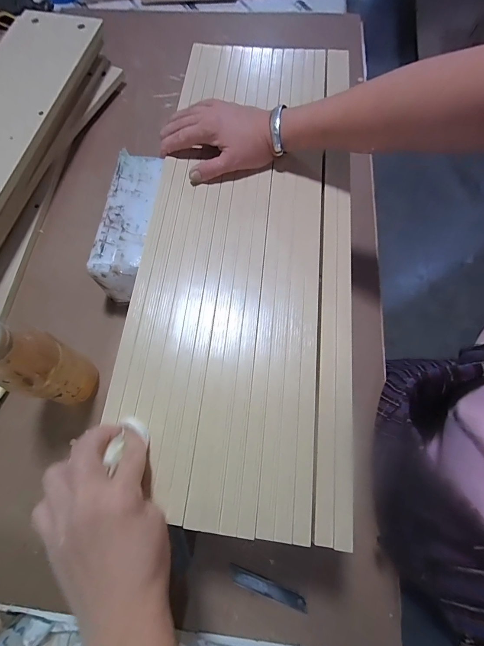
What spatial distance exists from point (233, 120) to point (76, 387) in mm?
386

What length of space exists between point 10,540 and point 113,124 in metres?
0.775

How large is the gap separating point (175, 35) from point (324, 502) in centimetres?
103.4

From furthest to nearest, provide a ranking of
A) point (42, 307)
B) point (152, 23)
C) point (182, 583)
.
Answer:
point (152, 23), point (42, 307), point (182, 583)

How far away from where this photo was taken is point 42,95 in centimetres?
52.9

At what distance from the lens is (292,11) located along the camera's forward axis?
845mm

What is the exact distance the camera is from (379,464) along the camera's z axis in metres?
0.403

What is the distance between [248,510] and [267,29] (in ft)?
3.620

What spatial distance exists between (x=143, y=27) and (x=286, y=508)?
1065mm

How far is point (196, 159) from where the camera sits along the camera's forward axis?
39.7 centimetres

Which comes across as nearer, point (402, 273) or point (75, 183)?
point (75, 183)

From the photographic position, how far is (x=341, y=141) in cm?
33.5

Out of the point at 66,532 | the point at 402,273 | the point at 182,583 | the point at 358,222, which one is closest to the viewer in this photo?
the point at 66,532

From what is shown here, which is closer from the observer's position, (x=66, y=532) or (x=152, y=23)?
(x=66, y=532)

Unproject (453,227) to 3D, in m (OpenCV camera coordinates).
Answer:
(1.018, -0.452, 1.562)

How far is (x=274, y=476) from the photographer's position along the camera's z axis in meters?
0.282

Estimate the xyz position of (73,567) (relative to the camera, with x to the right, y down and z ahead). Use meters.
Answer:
(-0.113, 0.163, 0.188)

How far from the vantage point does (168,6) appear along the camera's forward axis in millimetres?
837

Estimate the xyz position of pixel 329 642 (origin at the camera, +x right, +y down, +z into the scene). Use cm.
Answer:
(10.3, 38.2, 34.9)

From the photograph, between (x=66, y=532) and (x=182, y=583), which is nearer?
(x=66, y=532)

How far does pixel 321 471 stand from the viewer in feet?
0.928

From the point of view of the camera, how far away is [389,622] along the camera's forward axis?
0.355m

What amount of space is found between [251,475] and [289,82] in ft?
1.801
